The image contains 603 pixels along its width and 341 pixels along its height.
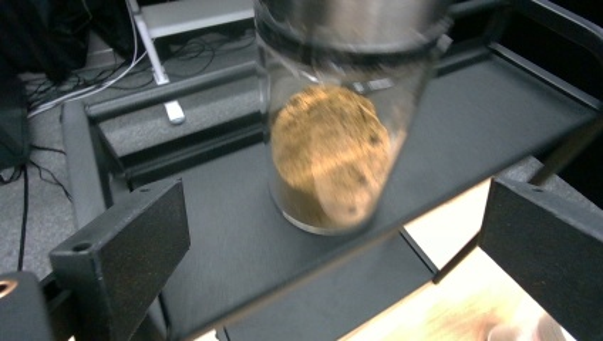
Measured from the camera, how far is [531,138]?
10.37 inches

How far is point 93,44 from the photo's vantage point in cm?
170.6

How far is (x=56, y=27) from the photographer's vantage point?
155.4 centimetres

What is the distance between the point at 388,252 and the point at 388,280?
0.043 metres

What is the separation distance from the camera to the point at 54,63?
1.642 m

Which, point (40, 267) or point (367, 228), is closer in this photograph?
point (367, 228)

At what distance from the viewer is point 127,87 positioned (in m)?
1.660

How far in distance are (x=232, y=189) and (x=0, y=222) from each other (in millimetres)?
1519

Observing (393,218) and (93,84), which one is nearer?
(393,218)

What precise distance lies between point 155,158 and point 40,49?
189.5 centimetres

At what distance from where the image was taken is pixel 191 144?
0.255 metres

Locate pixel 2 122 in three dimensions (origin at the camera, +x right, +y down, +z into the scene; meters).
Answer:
(-1.334, -0.214, 1.368)

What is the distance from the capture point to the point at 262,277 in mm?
188

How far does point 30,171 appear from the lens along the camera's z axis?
4.498ft

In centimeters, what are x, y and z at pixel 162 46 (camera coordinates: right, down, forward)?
(-80.2, -72.1, 177.4)

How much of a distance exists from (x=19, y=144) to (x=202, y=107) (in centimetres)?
82.2

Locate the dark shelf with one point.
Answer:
(457, 135)

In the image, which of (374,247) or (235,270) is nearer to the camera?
(235,270)
